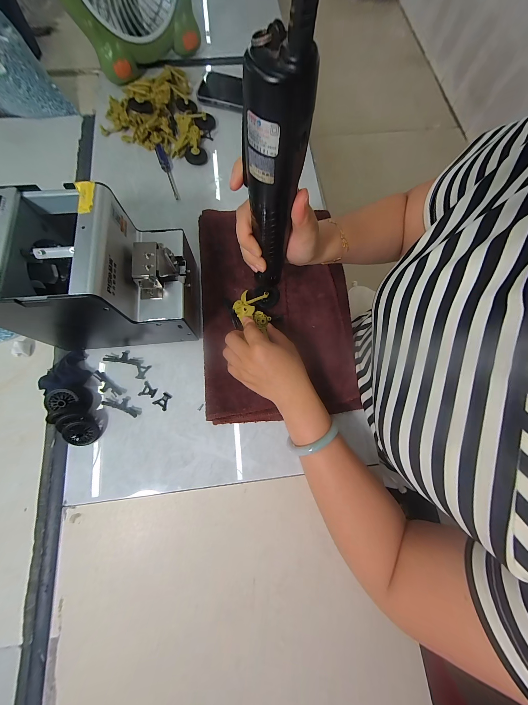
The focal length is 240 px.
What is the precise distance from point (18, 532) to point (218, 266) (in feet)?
1.385

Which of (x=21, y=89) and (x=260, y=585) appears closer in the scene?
(x=260, y=585)

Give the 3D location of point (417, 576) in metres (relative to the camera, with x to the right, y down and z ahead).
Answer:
(0.132, 0.193, 0.205)

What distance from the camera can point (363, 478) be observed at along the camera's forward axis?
0.833ft

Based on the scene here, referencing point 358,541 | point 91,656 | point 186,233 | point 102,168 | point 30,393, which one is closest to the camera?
point 358,541

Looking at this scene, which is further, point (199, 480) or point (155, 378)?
point (155, 378)

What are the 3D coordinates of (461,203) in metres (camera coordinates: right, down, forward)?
(0.174, -0.131, 0.210)

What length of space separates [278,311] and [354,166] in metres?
1.877

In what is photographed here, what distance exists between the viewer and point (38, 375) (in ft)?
1.096

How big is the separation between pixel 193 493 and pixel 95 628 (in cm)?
16.3

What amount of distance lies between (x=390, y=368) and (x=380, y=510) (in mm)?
143

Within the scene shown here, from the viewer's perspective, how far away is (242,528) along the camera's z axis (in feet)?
0.950

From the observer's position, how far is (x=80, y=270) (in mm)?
229

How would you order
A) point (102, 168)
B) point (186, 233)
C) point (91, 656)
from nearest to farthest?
point (91, 656) < point (186, 233) < point (102, 168)

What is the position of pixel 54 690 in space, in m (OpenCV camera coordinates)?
(-0.215, 0.346, 0.244)

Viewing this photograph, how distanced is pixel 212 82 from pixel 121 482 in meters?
0.738

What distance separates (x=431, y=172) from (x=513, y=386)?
2.154 meters

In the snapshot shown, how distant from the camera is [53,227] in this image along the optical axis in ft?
0.890

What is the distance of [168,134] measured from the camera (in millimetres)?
436

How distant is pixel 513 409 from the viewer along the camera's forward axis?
144 mm

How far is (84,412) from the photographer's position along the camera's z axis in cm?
29.6

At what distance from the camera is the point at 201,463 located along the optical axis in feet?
1.011

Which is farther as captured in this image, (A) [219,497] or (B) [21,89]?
(B) [21,89]
